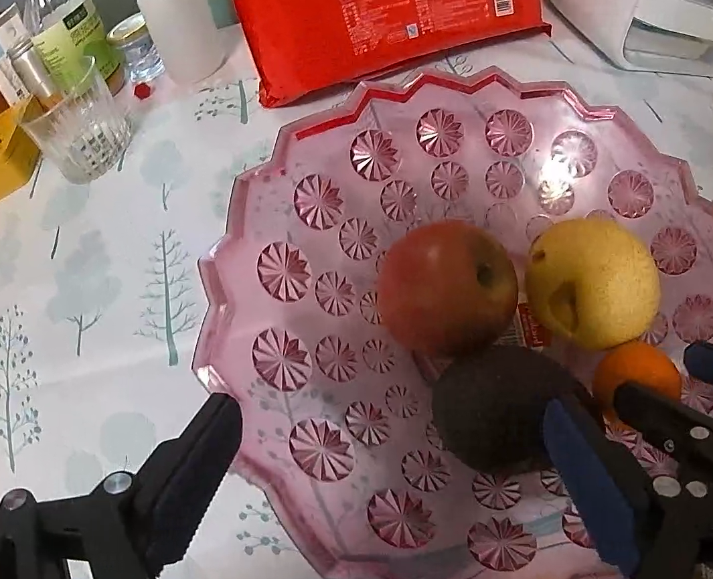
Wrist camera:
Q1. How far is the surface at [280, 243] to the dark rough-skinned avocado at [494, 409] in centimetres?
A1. 12.2

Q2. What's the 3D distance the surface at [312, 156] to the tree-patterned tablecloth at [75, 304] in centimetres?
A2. 20.2

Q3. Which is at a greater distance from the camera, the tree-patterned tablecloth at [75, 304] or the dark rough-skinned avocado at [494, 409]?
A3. tree-patterned tablecloth

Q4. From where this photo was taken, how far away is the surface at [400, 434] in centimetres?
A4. 18.1

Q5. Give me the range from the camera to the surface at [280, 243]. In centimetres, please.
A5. 19.6

